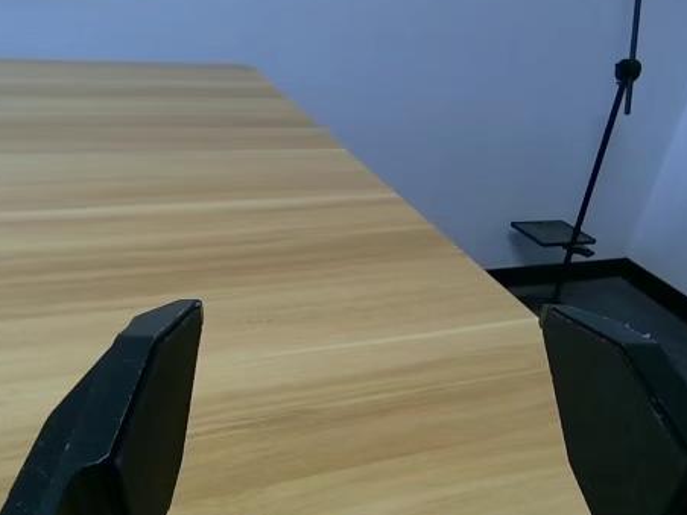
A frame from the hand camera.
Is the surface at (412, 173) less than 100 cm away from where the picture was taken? no
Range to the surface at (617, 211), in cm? It's 163.4 cm away.
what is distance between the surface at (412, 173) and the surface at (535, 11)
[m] That's roughly 0.402 m.
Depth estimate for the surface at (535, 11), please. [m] Maybe 1.252 m.
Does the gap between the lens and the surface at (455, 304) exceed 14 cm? yes
